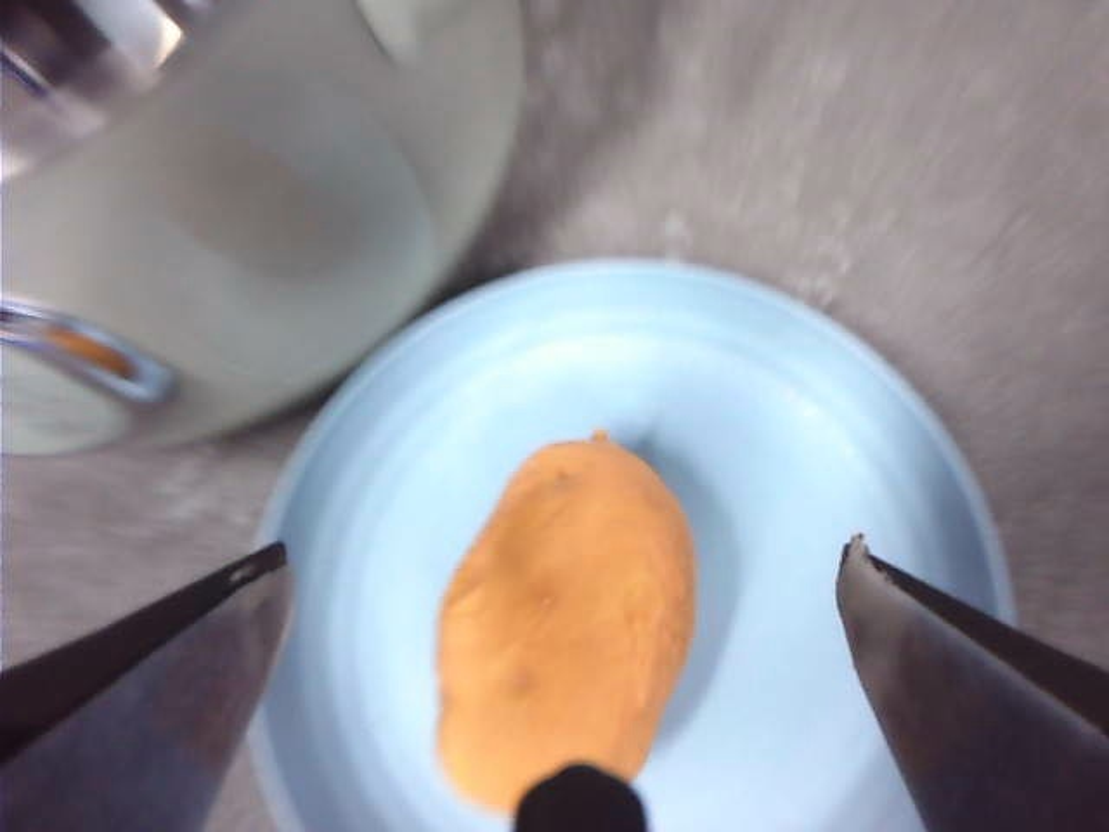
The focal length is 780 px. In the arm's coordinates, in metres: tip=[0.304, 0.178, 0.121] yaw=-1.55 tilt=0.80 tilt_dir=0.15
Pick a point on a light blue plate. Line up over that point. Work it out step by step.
Light blue plate: pixel (791, 442)
Spot straight below the gripper: (592, 610)
Error right in the picture ≈ 0.056 m
Error up in the picture ≈ 0.057 m
Picture right, in the arm's axes = (cos(yaw), sin(yaw)) = (cos(-1.55), sin(-1.55)) = (0.021, -1.000)
Picture up, in the arm's axes = (-sin(yaw), cos(yaw)) = (1.000, 0.021)
Move = error right × picture right + error up × picture up = 0.056 × (0.021, -1.000) + 0.057 × (1.000, 0.021) = (0.058, -0.055) m
Goal = tip + move = (0.304, 0.178) + (0.058, -0.055) = (0.362, 0.123) m
Distance to move = √(0.058² + (-0.055)²) = 0.080 m
Lined up to begin with (within 0.02 m)? 0.080 ≥ 0.02, so no
